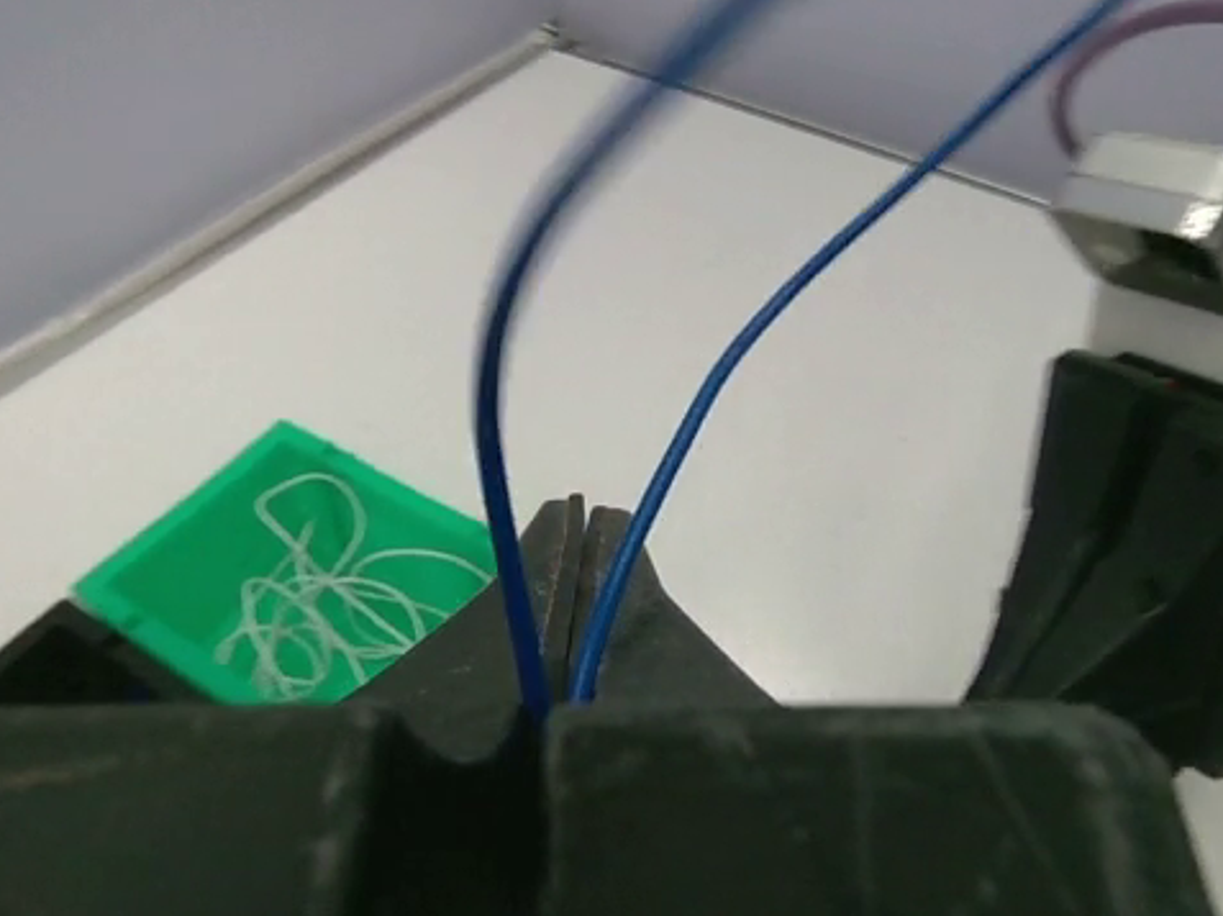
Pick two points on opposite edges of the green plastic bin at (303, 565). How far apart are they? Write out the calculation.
True span ≈ 11.7 cm
Edge pixels: (177, 668), (404, 488)
Span in pixels = sqrt((404 - 177)^2 + (668 - 488)^2) = 290 px
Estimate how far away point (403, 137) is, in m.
0.82
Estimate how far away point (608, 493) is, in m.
0.55
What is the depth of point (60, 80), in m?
0.59
